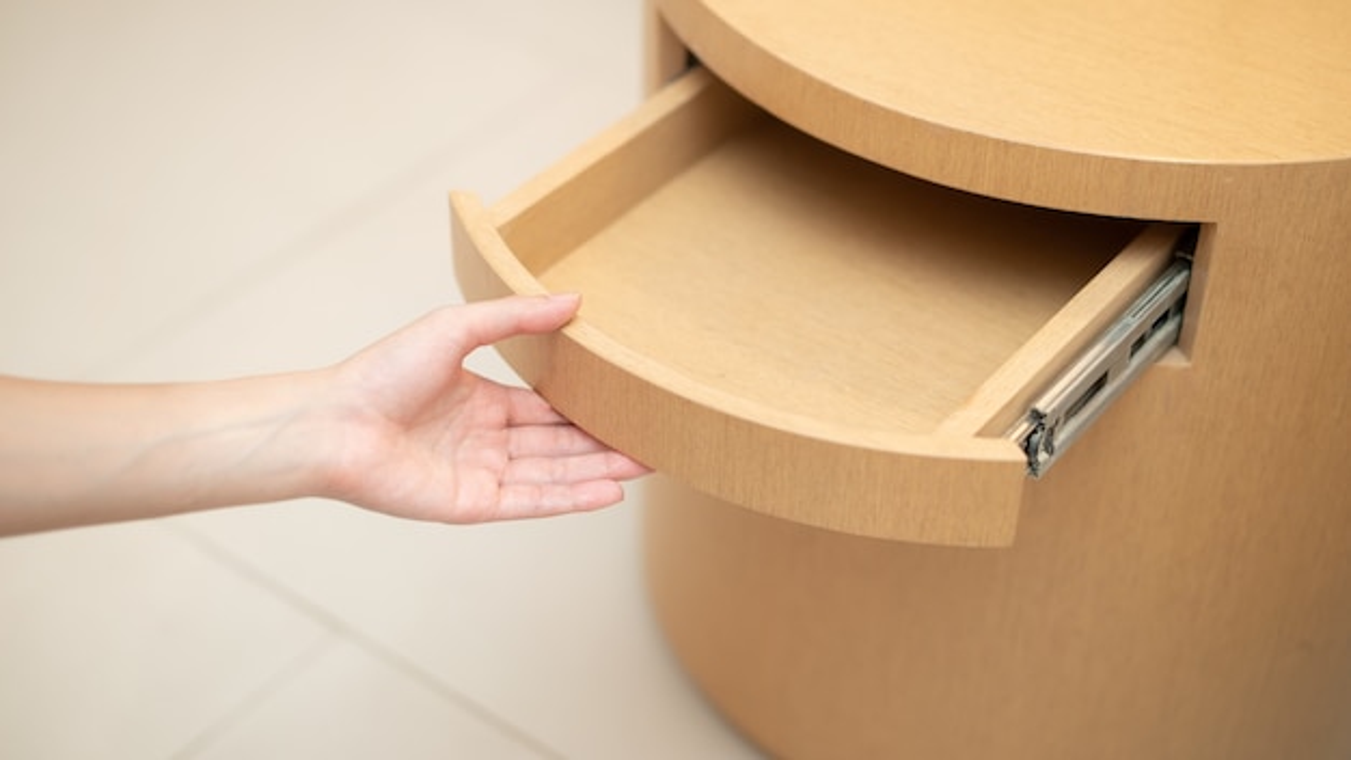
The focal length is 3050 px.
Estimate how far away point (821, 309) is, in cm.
165.8
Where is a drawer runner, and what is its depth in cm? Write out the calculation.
Pixel: (1106, 370)
Endpoints: (1028, 473), (1190, 260)
Size in the image = √((1190 − 1028)² + (473 − 260)²) = 268 px
Physical size ≈ 13.6 cm
Depth = focal length × physical size / size in the image = 3050 × 13.6 / 268 = 154.8 cm
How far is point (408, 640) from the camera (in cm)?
199.0
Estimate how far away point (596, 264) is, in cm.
168.9
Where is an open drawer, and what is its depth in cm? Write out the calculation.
Pixel: (801, 316)
Endpoints: (458, 238), (1054, 374)
Size in the image = √((1054 − 458)² + (374 − 238)²) = 611 px
Physical size ≈ 33.0 cm
Depth = focal length × physical size / size in the image = 3050 × 33.0 / 611 = 164.7 cm
